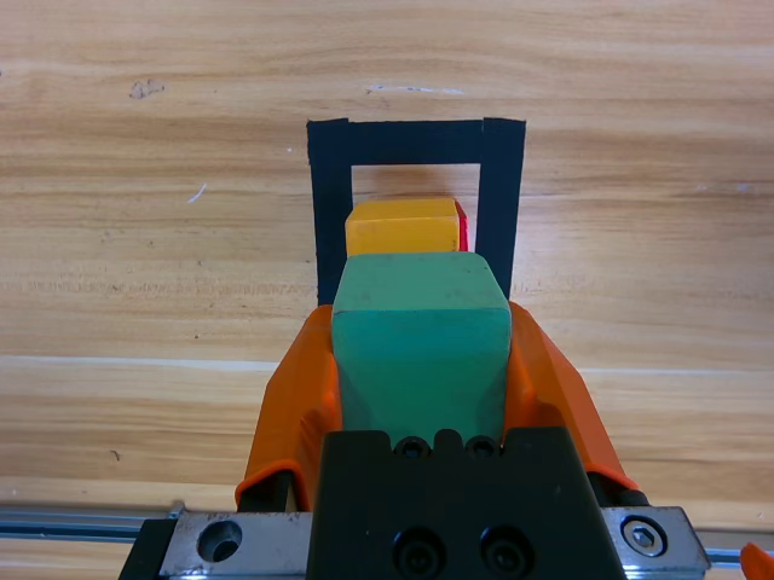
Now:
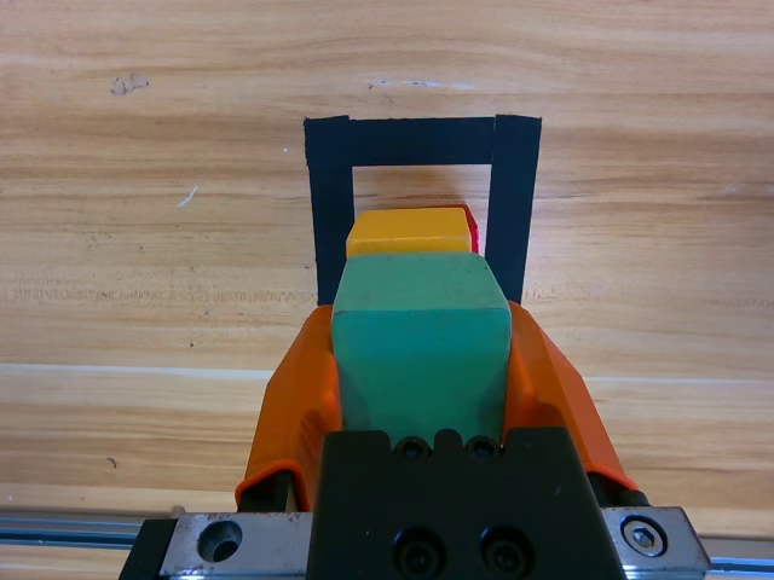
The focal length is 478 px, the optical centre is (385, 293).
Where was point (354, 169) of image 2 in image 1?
[353, 168]
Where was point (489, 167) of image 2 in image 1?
[478, 166]
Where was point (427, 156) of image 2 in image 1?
[421, 156]
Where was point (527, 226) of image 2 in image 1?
[515, 222]
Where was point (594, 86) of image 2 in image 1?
[573, 92]
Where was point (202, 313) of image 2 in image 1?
[207, 306]
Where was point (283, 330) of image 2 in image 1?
[284, 322]
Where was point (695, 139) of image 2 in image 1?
[668, 141]
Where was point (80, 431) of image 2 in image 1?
[85, 424]
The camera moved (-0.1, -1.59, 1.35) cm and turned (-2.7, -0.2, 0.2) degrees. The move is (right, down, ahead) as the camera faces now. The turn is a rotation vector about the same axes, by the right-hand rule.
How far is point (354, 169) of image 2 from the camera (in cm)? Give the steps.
Match in image 1: (353, 168)
Lens distortion: small
Corrected for the turn = (353, 168) rotated by (2.7, 0.2, -0.2) degrees = (354, 144)
Shift in y = 144 - 169 = -25 px
Pixels from centre = 144 - 293 = -149 px
Depth = (focal length * move down - pixels from centre * move ahead) / shift = (478 * (-1.59) - (-149) * 1.35) / (-25) = (-760.02 - (-201.15)) / (-25) = -558.87 / (-25) = 22.4 cm
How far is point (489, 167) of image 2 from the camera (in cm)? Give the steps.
Match in image 1: (478, 166)
Lens distortion: small
Corrected for the turn = (478, 166) rotated by (2.7, 0.2, -0.2) degrees = (481, 141)
Shift in y = 141 - 167 = -26 px
Pixels from centre = 141 - 293 = -152 px
Depth = (focal length * move down - pixels from centre * move ahead) / shift = (478 * (-1.59) - (-152) * 1.35) / (-26) = (-760.02 - (-205.2)) / (-26) = -554.82 / (-26) = 21.3 cm
